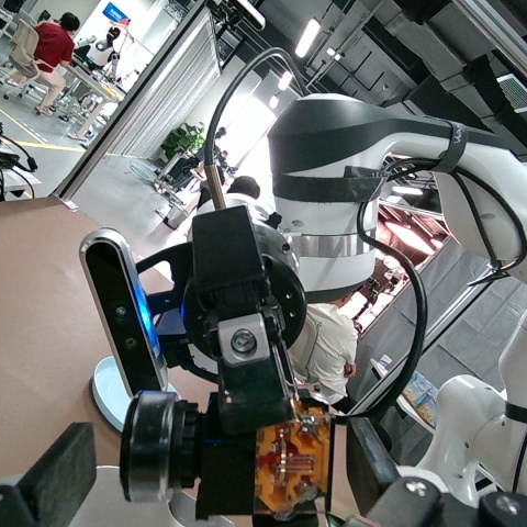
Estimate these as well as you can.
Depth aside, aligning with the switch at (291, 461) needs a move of 2.6 centimeters to the right and 1.3 centimeters down.
